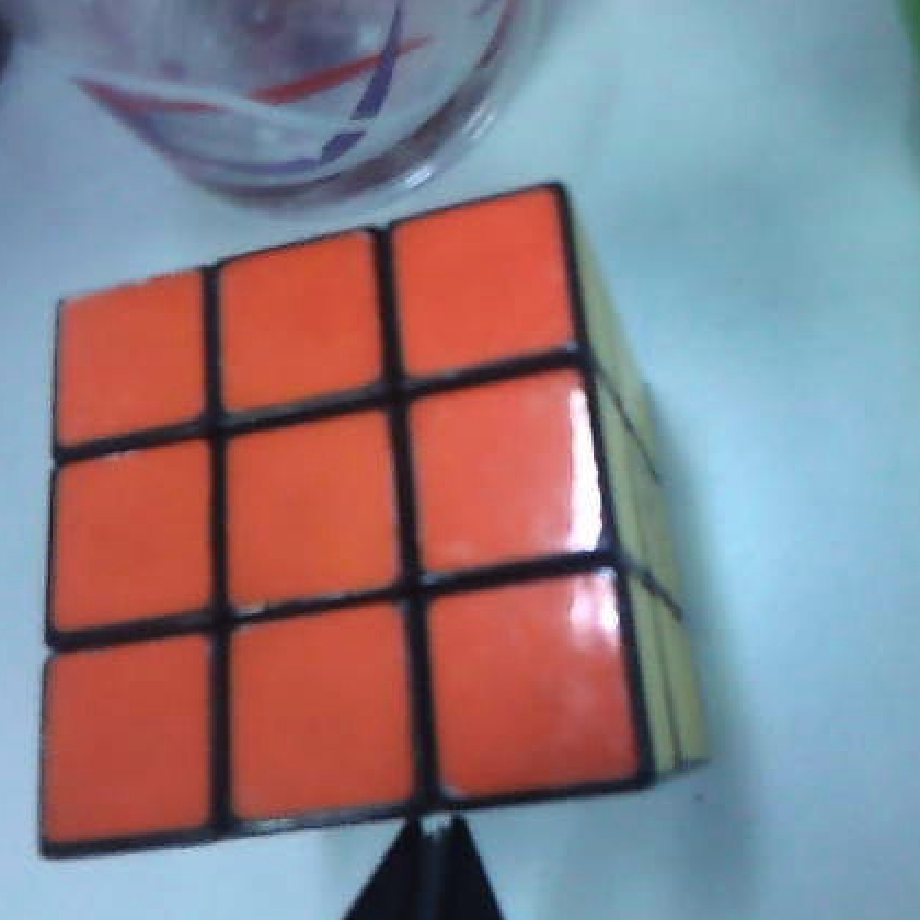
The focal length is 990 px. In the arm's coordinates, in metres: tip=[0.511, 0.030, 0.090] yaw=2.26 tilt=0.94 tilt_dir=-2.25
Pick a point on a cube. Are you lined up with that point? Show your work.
Cube: at (362, 561)
Where the gripper would land if lowered straight down: (560, 837)
Error right in the picture ≈ -0.004 m
Error up in the picture ≈ 0.024 m
Picture right, in the arm's axes = (cos(yaw), sin(yaw)) = (cos(2.26), sin(2.26)) = (-0.636, 0.772)
Picture up, in the arm's axes = (-sin(yaw), cos(yaw)) = (-0.772, -0.636)
Move = error right × picture right + error up × picture up = -0.004 × (-0.636, 0.772) + 0.024 × (-0.772, -0.636) = (-0.016, -0.018) m
Target = tip + move = (0.511, 0.030) + (-0.016, -0.018) = (0.495, 0.012) m
Length of the move = √((-0.016)² + (-0.018)²) = 0.024 m
Lined up (within 0.02 m)? 0.024 ≥ 0.02, so no
